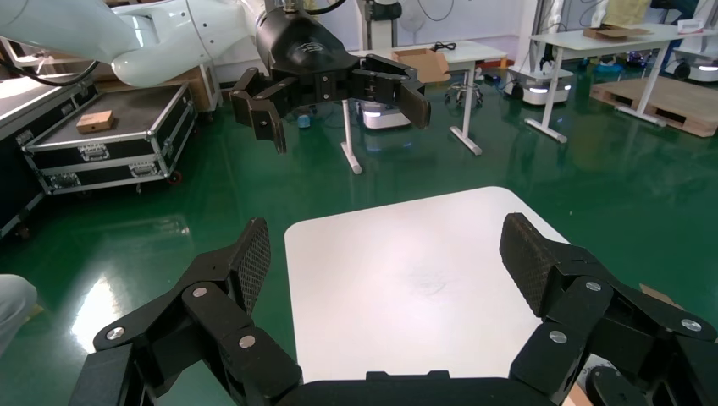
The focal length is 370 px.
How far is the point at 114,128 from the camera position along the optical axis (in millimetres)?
2324

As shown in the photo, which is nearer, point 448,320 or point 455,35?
point 448,320

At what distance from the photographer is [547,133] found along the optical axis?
10.037 ft

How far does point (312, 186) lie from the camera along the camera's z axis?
8.492 ft

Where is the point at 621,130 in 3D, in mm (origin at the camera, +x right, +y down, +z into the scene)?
(2187, -643, 3070)

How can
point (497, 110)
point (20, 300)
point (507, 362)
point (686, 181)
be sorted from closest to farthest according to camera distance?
point (507, 362), point (20, 300), point (686, 181), point (497, 110)

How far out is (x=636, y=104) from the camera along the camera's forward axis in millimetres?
3299

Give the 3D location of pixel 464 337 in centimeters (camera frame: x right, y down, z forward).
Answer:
(16.7, 21.2, 59.7)

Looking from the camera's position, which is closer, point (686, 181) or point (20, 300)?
point (20, 300)

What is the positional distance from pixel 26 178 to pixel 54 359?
1.25 metres

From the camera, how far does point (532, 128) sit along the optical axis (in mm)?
3189

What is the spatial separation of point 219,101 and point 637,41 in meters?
3.75

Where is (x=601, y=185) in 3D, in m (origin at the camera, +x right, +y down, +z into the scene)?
(1.571, -0.141, 2.396)

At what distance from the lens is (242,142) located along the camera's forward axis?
329.2cm

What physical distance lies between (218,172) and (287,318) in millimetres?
1649

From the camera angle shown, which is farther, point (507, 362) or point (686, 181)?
point (686, 181)

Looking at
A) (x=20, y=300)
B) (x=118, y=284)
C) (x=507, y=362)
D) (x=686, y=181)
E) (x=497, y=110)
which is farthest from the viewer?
(x=497, y=110)

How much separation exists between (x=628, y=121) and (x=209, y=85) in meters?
3.90

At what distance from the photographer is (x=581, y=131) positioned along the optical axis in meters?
3.09

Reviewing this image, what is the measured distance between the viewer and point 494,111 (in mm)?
3593

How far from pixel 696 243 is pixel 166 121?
3231 millimetres

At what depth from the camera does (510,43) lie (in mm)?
4119

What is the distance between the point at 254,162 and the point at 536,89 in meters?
2.68
